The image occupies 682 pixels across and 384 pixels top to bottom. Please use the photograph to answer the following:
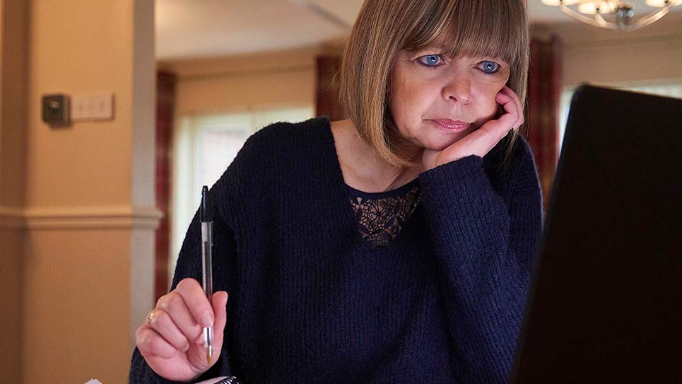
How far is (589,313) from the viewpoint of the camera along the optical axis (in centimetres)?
54

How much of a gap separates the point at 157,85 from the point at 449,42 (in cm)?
710

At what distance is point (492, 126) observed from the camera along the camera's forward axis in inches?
46.2

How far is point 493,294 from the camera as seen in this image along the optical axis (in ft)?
3.48

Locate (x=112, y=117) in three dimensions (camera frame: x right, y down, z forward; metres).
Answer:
(-0.84, -0.27, 3.04)

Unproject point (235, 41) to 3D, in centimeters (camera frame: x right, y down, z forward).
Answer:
(-89, -127, 701)

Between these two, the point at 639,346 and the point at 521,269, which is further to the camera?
the point at 521,269

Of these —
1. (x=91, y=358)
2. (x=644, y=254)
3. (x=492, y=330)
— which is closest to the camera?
(x=644, y=254)

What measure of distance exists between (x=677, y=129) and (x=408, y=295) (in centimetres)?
62

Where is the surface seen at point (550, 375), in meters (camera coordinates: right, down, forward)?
(0.13, 0.12, 0.53)

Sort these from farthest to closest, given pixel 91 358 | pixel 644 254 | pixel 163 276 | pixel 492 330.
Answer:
pixel 163 276 > pixel 91 358 > pixel 492 330 > pixel 644 254

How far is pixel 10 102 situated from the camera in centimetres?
306

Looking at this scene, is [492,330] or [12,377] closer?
[492,330]

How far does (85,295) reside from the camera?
3.02 m

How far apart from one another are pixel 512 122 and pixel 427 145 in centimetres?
13

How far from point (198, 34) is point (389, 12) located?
5.82m

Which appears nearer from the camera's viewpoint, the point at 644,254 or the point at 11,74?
the point at 644,254

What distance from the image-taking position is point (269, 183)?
1.22 metres

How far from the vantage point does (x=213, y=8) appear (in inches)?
237

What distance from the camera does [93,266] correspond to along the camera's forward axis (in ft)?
9.89

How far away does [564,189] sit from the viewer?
52cm

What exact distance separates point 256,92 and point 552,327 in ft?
23.7

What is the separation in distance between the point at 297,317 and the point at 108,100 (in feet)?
6.97
